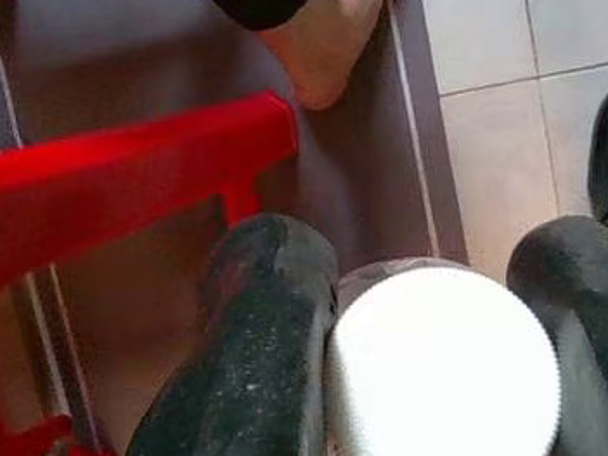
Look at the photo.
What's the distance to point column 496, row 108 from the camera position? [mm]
about 622 millimetres
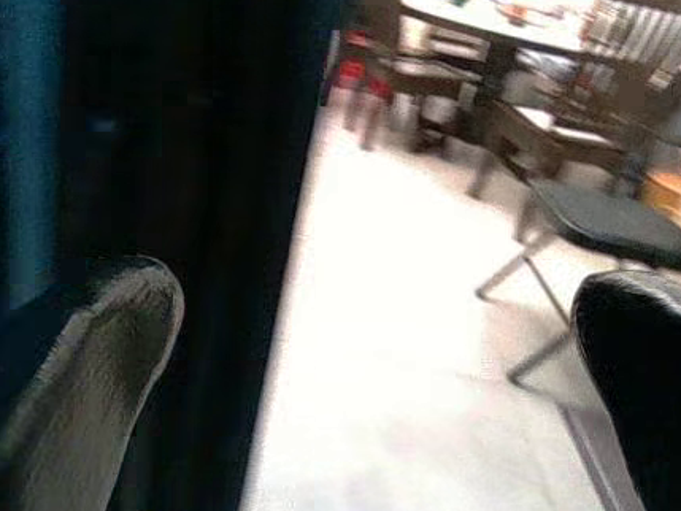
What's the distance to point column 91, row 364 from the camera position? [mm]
about 70 millimetres
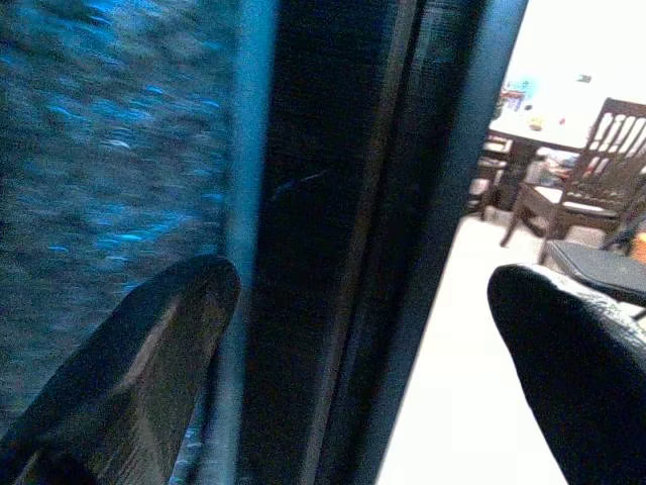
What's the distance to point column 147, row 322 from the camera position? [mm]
about 65 millimetres
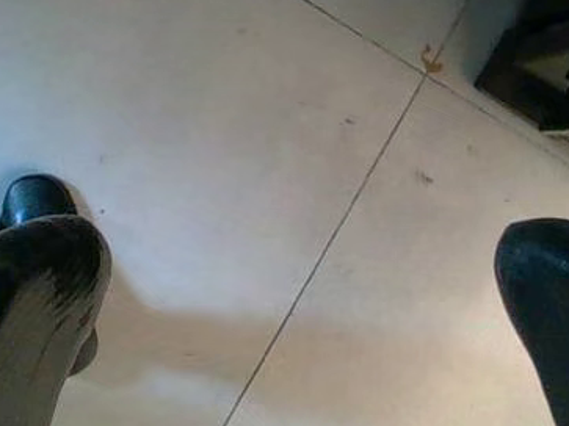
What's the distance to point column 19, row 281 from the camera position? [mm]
about 72 millimetres
